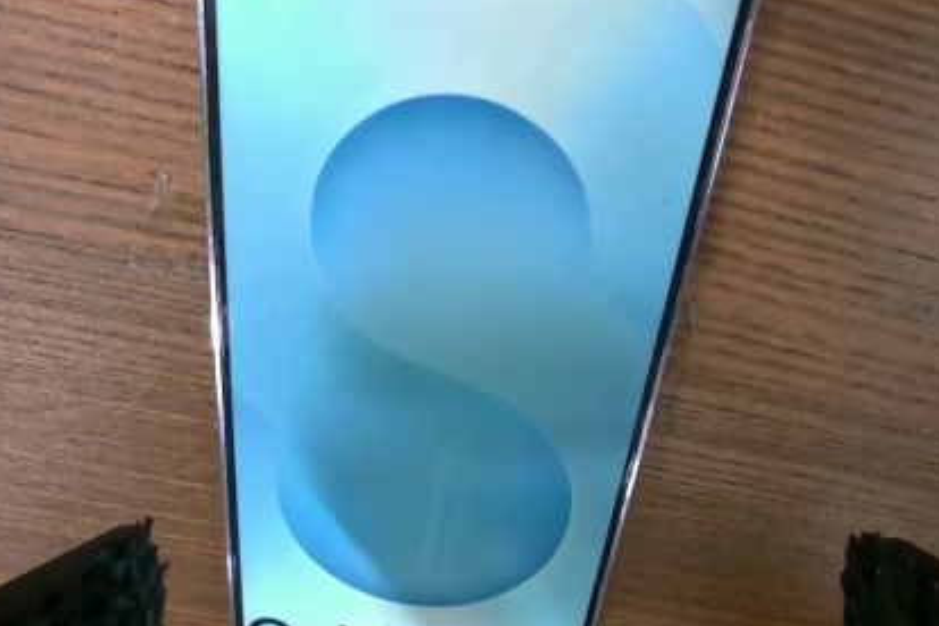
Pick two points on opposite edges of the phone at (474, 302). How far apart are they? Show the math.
True span ≈ 7.1 cm
Edges: (214, 302), (677, 302)
Apparent span = 677 - 214 = 463 px
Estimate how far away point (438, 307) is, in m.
0.112
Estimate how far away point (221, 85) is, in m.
0.099
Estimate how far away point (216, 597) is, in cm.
15.0
